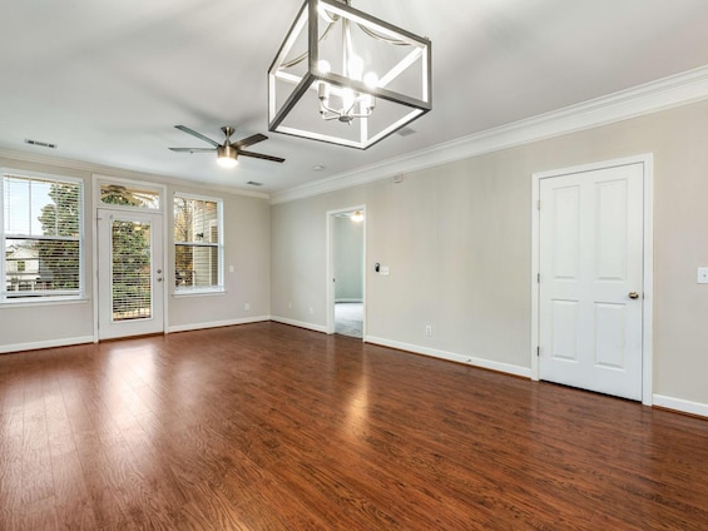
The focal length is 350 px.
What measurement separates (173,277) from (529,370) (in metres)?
5.59

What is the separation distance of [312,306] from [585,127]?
4685mm

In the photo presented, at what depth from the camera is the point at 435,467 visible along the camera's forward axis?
206cm

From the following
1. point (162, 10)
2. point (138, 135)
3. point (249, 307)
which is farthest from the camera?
point (249, 307)

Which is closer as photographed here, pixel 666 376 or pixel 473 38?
pixel 473 38

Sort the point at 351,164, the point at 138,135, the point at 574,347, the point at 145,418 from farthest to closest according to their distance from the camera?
the point at 351,164, the point at 138,135, the point at 574,347, the point at 145,418

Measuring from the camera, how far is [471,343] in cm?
407

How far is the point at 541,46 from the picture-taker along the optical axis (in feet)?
7.66

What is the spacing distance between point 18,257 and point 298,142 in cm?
415

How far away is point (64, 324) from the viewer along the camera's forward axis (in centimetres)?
499

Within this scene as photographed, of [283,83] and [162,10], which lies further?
[283,83]

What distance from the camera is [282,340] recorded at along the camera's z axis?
5487mm

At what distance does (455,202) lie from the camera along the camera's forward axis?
13.9 feet

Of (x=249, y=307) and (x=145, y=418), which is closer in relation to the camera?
(x=145, y=418)

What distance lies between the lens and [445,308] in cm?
432

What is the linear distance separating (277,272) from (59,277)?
342 centimetres

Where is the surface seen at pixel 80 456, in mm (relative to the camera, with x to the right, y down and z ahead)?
(-1727, 1208, 2191)

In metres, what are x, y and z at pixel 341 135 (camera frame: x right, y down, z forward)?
(-0.14, -1.45, 3.87)

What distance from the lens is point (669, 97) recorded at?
2.84 metres

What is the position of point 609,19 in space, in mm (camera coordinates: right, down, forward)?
(1526, -1469, 2070)

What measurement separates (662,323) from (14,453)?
4.84 metres

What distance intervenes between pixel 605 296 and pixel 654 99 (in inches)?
67.0

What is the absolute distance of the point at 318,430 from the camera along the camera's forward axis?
2537mm
